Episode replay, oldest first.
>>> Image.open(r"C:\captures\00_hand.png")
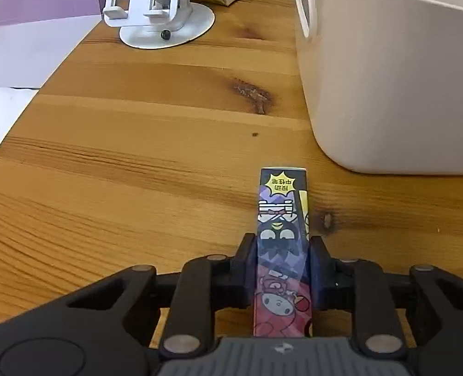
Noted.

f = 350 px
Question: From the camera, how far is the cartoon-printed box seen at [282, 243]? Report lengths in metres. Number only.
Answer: 0.138

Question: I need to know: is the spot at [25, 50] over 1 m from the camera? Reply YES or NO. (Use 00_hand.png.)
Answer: NO

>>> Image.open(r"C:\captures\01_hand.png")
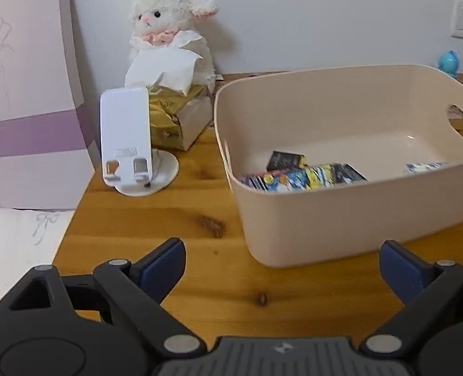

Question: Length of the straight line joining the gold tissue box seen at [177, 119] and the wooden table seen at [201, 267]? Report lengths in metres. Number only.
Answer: 0.208

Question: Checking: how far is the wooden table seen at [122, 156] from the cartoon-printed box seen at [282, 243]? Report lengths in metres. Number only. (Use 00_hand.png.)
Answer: 0.125

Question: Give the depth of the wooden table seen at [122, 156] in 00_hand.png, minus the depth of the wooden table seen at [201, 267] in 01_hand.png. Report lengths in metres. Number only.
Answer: -0.131

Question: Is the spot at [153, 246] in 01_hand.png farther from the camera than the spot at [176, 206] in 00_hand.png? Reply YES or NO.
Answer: YES

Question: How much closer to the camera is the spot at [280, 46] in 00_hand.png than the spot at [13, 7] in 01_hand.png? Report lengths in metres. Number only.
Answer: 0.252

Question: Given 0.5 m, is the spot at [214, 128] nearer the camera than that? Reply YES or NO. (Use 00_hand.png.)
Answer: YES

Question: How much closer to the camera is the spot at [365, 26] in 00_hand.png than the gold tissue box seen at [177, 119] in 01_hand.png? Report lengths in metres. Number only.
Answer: 0.346

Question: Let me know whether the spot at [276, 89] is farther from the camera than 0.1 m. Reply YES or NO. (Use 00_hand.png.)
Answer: YES

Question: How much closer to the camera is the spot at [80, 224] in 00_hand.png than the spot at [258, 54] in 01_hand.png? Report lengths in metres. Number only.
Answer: 0.450

